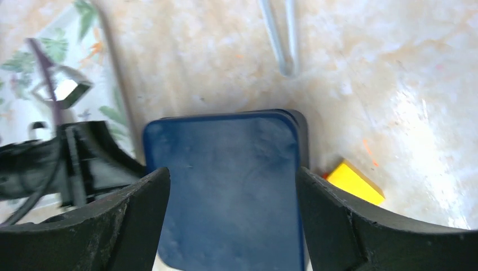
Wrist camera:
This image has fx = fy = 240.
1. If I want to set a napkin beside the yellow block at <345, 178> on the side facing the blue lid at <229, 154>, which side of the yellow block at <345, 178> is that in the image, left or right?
left
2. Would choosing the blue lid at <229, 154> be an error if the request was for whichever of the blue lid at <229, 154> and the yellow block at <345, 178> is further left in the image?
no
